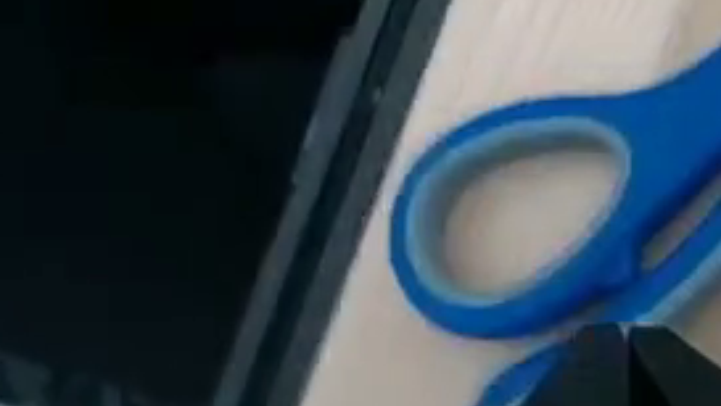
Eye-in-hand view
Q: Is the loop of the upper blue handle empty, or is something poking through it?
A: The loop is empty, with only the pale surface showing through it.
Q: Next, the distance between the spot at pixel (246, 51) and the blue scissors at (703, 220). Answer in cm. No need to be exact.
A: Best guess: 43 centimeters.
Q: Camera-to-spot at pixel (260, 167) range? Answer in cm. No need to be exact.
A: 49 centimeters, roughly.
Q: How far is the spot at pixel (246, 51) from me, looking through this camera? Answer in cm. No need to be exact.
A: 52 centimeters.
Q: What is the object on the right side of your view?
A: A pair of blue scissors.
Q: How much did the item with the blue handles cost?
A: I can't tell its price from what I can see.
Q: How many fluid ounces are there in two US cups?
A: There are 16 US fluid ounces in two US cups.
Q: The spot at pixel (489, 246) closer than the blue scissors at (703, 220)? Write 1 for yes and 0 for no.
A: 0
